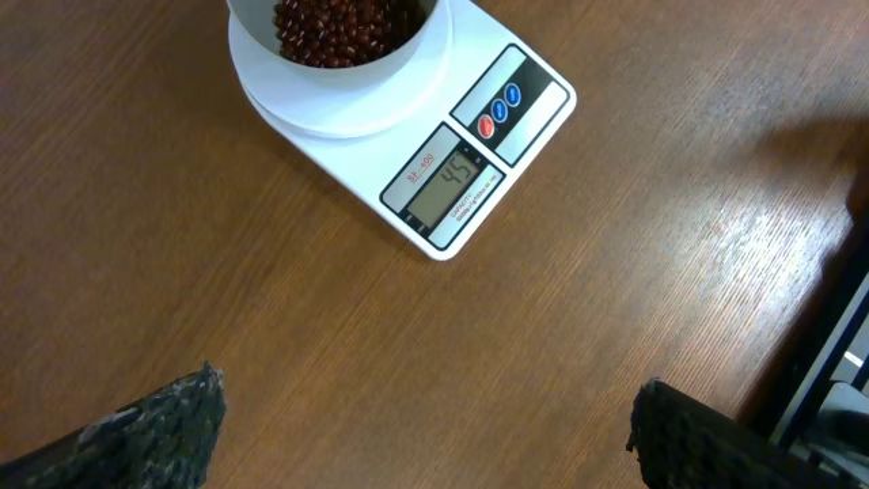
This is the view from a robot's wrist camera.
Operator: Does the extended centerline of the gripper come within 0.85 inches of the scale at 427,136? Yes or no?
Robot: yes
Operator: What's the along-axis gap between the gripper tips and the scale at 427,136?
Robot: about 221 millimeters
